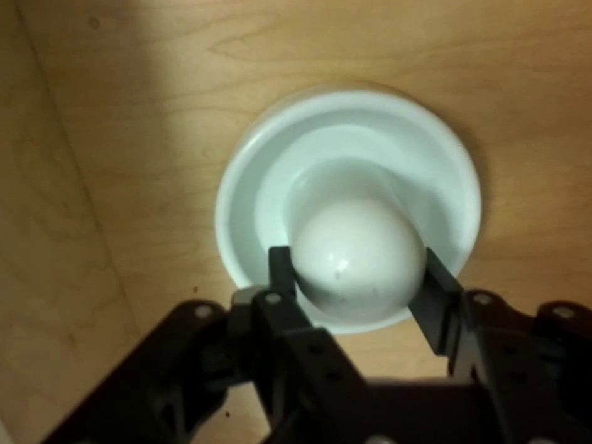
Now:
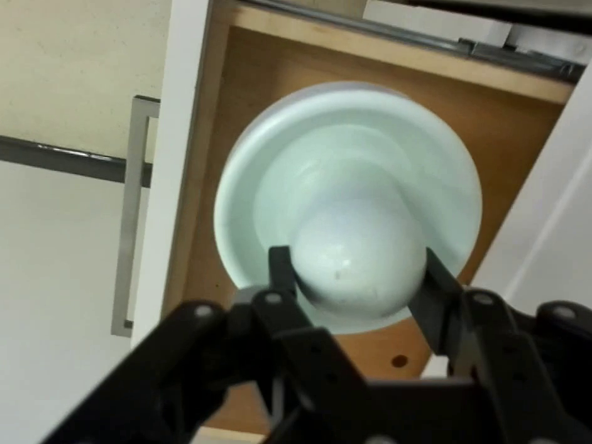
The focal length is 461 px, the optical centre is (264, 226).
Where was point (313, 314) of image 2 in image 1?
moved
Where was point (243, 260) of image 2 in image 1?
moved
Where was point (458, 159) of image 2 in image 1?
moved
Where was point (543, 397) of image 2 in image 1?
on the gripper
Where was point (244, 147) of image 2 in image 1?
moved
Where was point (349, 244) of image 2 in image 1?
moved
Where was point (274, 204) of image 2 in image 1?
moved
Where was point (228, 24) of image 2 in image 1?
out of view
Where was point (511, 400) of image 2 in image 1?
on the gripper
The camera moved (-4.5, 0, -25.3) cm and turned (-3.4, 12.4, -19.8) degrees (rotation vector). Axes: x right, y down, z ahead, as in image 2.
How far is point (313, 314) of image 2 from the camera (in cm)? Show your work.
Same point in image 1: it moved, so can't triangulate
Depth by eye ≈ 16.9 cm
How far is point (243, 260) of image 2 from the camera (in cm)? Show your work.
Same point in image 1: it moved, so can't triangulate
Depth by eye ≈ 19.0 cm
